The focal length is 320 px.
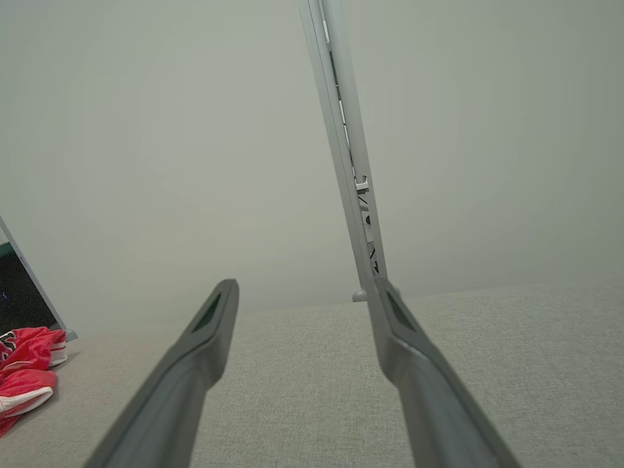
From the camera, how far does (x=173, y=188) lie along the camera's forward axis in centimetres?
75.7

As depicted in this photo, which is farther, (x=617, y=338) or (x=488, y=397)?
(x=617, y=338)

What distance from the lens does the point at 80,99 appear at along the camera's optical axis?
2.373 ft

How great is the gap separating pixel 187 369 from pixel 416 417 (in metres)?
0.052

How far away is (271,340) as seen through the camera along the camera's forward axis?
410 millimetres

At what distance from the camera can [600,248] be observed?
2.097 feet

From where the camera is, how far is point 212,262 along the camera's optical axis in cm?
80.4

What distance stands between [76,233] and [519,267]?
1096 millimetres

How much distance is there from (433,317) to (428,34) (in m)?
0.492

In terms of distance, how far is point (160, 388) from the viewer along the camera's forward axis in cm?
6.4

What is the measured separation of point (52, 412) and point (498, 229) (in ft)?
2.625

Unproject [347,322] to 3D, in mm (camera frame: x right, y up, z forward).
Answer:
(47, -117, 417)

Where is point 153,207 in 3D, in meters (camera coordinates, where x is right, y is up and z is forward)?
(-0.390, 0.067, 0.781)

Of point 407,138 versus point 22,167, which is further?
point 22,167

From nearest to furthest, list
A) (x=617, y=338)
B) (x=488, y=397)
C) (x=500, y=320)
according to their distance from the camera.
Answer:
(x=488, y=397), (x=617, y=338), (x=500, y=320)

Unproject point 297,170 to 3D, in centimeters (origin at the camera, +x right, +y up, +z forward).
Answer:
(-3.2, 13.5, 69.7)

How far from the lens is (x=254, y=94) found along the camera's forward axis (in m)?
0.663

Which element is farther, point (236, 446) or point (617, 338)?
point (617, 338)

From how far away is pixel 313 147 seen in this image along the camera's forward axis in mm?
676

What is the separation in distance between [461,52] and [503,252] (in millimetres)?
391

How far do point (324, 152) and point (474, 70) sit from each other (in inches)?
11.76

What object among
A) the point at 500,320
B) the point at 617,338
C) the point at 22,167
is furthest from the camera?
the point at 22,167

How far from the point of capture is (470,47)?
0.580m
